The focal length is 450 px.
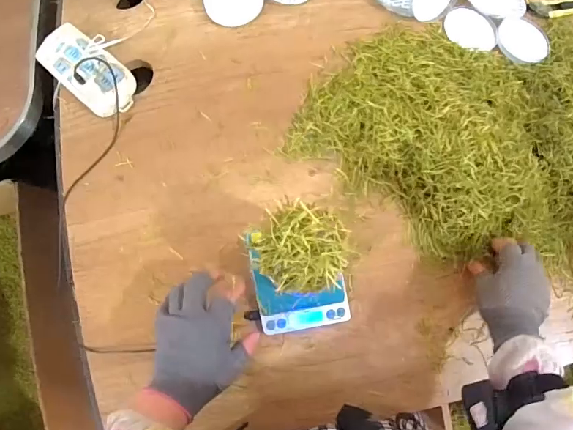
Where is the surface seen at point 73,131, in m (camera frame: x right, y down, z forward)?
(-0.302, -0.126, 0.587)

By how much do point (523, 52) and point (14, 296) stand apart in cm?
145.8

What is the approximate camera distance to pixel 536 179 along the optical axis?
0.519 meters

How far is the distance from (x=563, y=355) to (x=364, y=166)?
1.265 feet

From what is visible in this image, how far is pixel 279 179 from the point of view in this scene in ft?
1.862

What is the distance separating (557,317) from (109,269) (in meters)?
0.612

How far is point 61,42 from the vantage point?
0.575m

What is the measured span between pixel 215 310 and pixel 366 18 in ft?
1.512

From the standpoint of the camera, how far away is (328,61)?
0.599m

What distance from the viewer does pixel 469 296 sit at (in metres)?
0.544

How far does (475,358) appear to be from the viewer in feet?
1.736

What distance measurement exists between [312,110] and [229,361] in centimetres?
33.0

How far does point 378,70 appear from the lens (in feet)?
1.910

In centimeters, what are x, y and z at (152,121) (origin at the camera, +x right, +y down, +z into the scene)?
(-18.0, -13.0, 58.3)

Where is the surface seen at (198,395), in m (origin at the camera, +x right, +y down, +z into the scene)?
(-0.087, 0.172, 0.405)

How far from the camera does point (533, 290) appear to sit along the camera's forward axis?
44.8 cm

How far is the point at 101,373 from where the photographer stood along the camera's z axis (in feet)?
1.723
